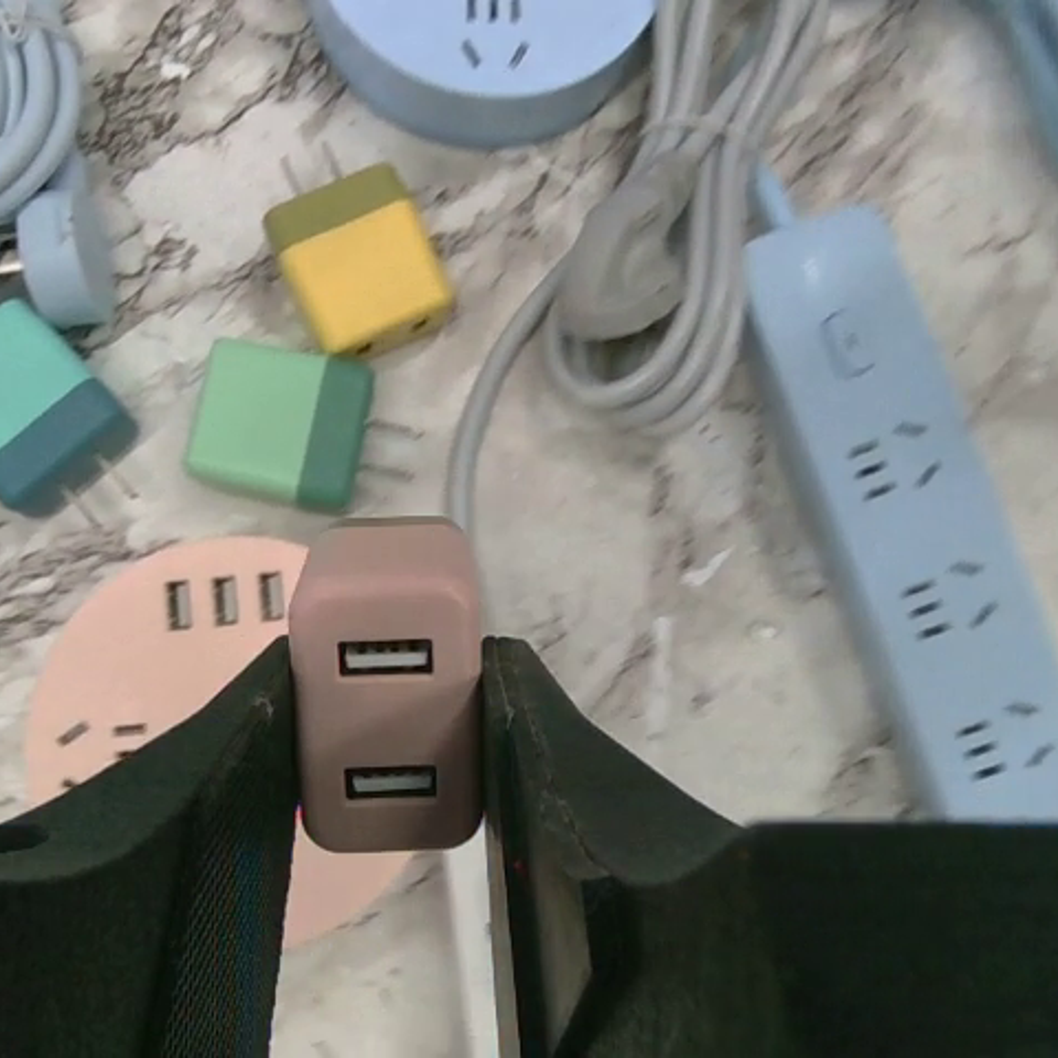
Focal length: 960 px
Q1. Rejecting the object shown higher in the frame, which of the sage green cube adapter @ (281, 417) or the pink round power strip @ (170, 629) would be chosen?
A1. The pink round power strip.

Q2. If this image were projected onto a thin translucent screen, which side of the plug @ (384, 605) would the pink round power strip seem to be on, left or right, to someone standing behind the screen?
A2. Right.

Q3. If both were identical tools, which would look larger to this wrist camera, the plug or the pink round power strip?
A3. The plug.

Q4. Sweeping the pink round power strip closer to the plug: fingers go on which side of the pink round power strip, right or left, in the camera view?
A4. Left.

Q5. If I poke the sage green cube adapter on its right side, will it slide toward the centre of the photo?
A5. No.

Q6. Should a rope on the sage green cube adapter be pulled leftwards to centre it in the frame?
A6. No.

